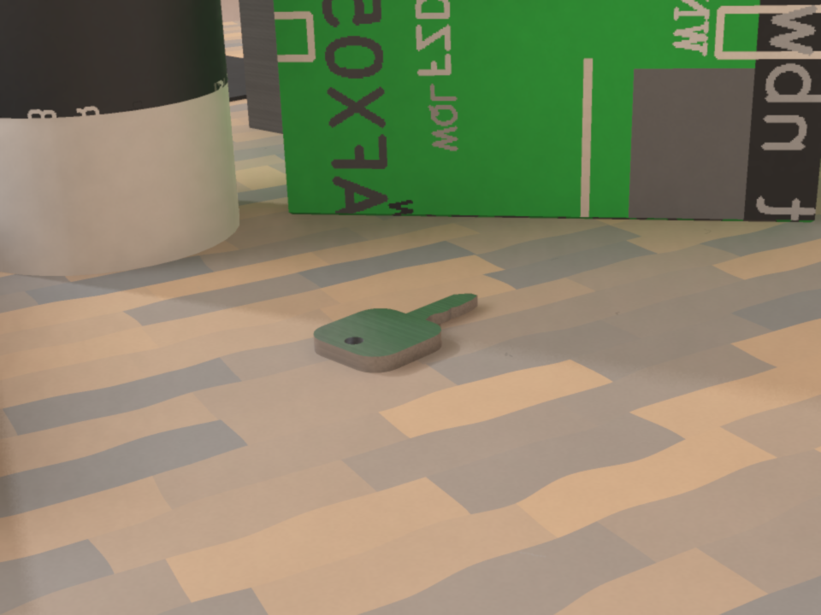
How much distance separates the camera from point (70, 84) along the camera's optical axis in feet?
0.90

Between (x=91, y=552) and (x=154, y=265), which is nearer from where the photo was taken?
(x=91, y=552)

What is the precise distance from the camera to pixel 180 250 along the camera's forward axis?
0.30 m

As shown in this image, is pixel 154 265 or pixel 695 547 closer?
pixel 695 547

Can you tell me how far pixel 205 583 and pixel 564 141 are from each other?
18.7cm

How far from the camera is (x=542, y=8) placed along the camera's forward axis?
0.998 ft

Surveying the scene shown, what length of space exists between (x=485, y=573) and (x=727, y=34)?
7.33 inches

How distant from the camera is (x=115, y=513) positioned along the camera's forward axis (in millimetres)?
184

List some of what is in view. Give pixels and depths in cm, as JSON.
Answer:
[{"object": "key", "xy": [389, 335], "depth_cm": 24.0}]

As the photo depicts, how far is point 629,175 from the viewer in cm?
31.6

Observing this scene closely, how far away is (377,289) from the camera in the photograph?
0.28 meters

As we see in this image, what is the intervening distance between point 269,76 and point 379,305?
0.19 metres

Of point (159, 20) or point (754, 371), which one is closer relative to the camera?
point (754, 371)

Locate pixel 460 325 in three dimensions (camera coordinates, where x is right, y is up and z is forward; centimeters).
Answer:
(1.1, -0.4, 25.3)

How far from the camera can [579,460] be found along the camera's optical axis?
195mm

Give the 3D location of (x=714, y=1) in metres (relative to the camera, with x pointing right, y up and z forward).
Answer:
(0.078, 0.078, 0.297)

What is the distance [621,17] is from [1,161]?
0.16 meters

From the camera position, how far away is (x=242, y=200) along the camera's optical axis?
1.158ft
